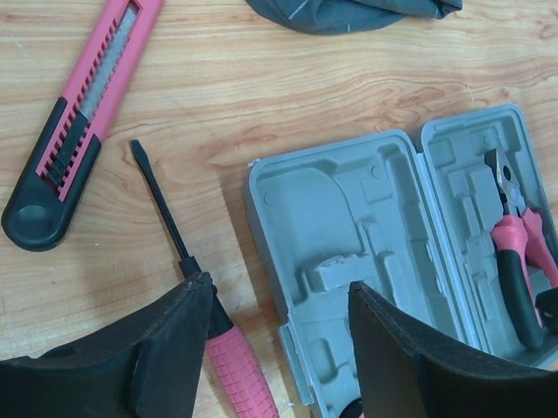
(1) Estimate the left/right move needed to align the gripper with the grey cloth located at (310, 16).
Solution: 1.5 cm right
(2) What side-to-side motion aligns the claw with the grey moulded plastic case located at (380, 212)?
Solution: 6.5 cm right
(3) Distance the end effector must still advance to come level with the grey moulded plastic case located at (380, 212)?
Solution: around 9.7 cm
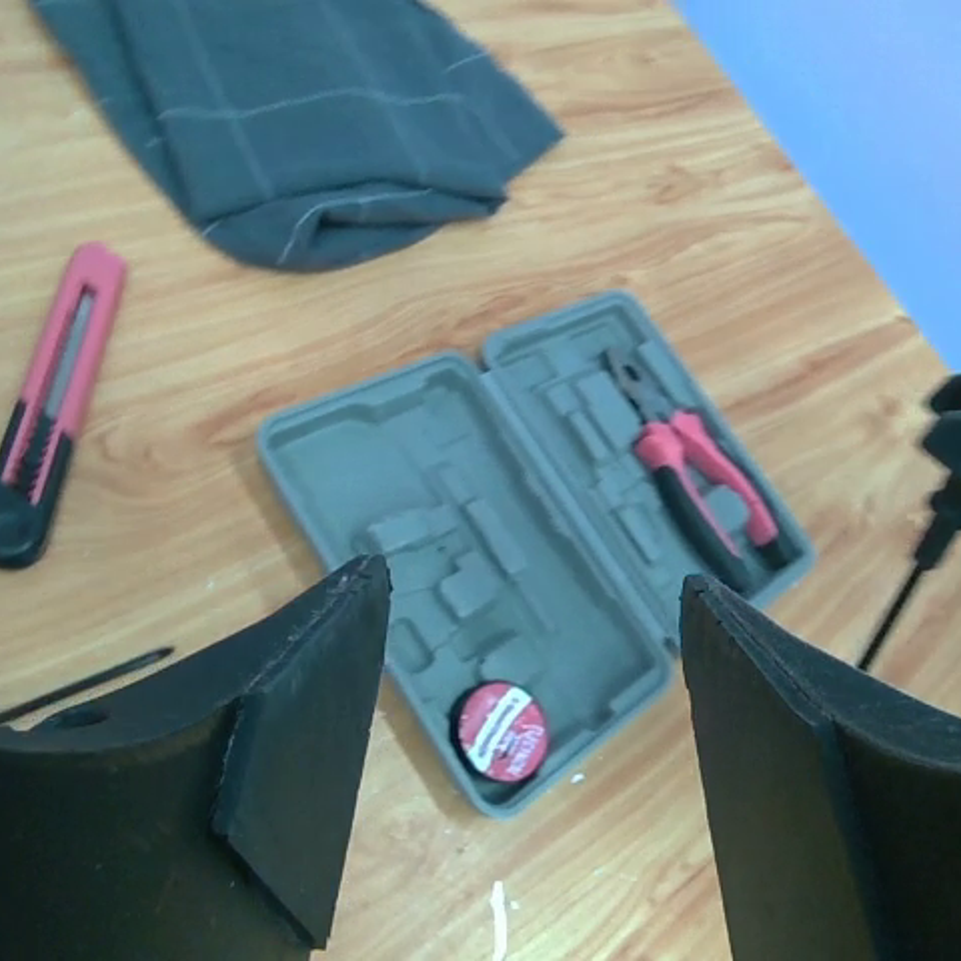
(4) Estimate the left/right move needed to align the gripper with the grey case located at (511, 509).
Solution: 1.5 cm left
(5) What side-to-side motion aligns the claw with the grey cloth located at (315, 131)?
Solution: 12.6 cm left
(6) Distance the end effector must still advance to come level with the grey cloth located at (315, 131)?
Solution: around 33.6 cm
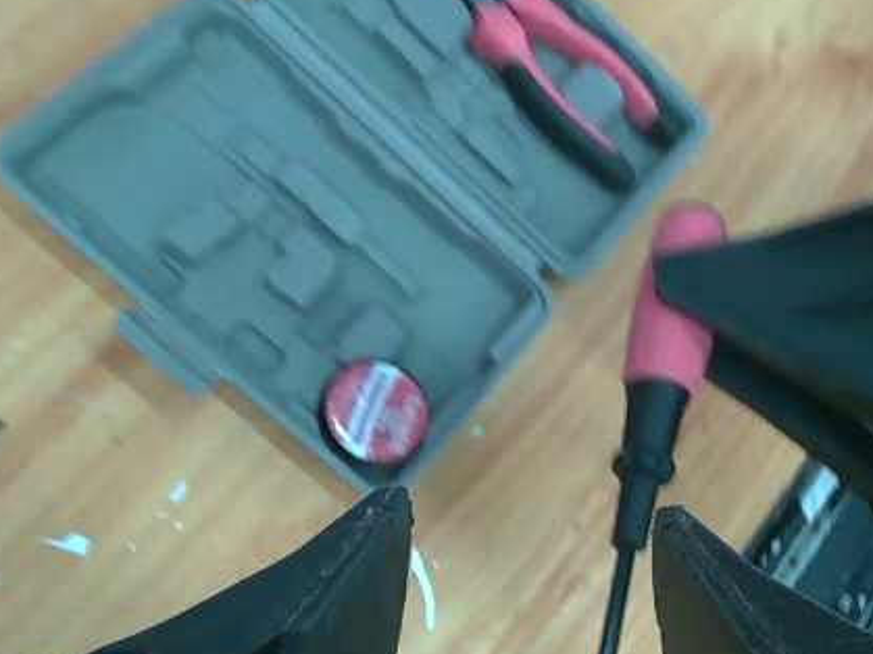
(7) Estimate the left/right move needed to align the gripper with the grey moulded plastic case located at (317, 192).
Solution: 9.4 cm left
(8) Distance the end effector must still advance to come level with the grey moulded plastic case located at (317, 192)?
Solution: around 20.6 cm
